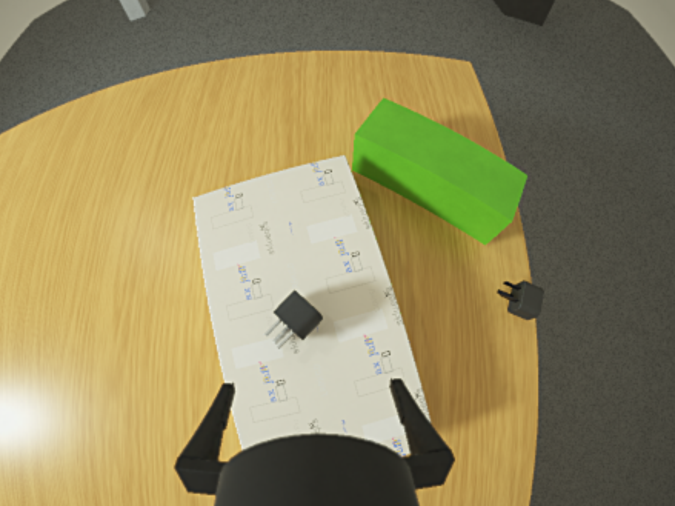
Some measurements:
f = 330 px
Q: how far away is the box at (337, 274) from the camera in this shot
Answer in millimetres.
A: That's 255 millimetres.
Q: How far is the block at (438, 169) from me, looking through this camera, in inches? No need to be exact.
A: Somewhere near 11 inches.
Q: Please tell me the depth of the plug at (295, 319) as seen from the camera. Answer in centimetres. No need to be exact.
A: Roughly 22 centimetres.
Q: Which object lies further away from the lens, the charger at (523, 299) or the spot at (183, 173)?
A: The spot at (183, 173) is farther.
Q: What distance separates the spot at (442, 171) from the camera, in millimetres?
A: The spot at (442, 171) sits about 270 millimetres away.
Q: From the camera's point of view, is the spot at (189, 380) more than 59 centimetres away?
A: no
